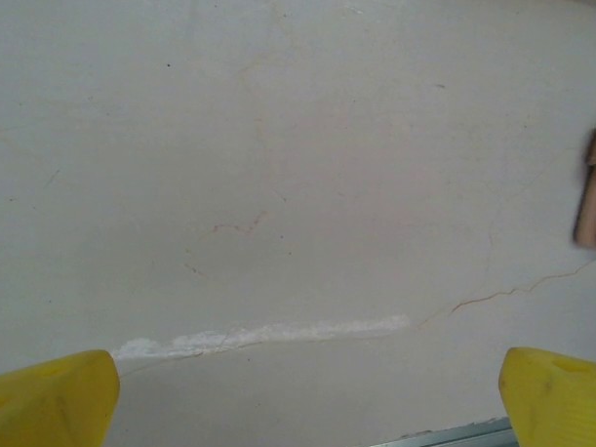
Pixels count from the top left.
- What's the distance from my viewpoint to point (322, 353)?
- 0.167 meters
- Please estimate how far point (485, 164) lies from point (243, 195).
- 0.115 meters
- How much farther away does point (529, 126) sit than point (243, 195)?
- 0.035 meters
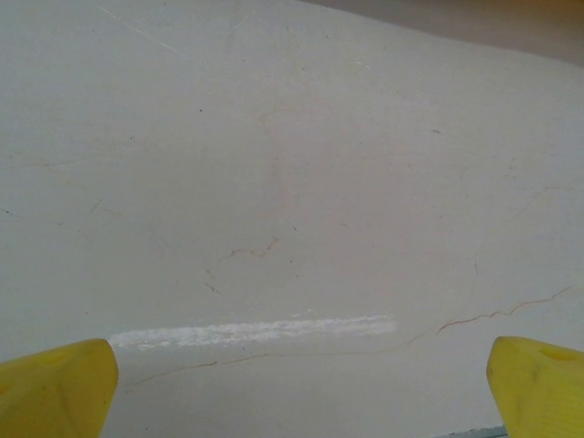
- What's the distance from my viewpoint to point (74, 314)?
- 0.147 meters
- Please estimate how far point (229, 374) lies from point (29, 30).
- 0.156 meters
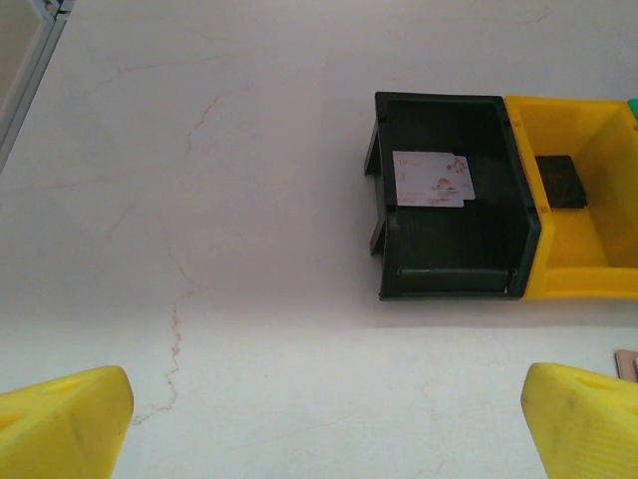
- What's the distance from my viewpoint to point (521, 179)?
- 0.317 meters
- Please estimate how far point (521, 179) lies from point (371, 317).
- 0.169 meters
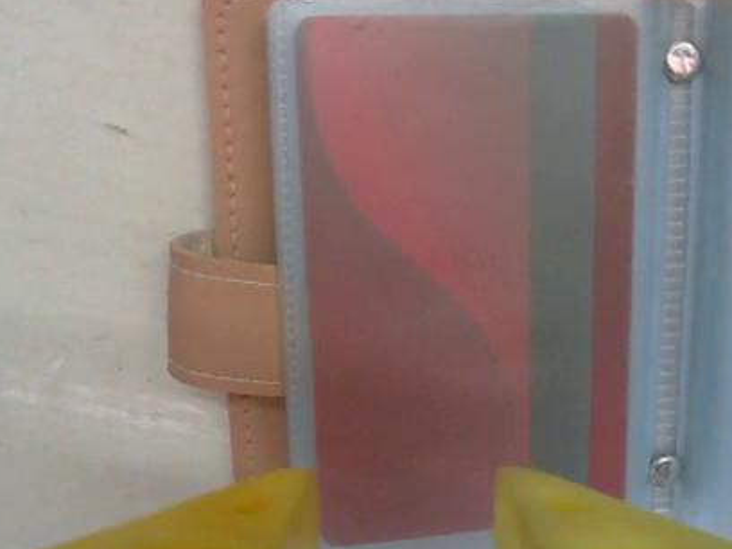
- What's the distance from my viewpoint to point (2, 533)?
- 0.138 meters
- Please estimate how far point (113, 535) lies from point (731, 29).
- 0.119 meters
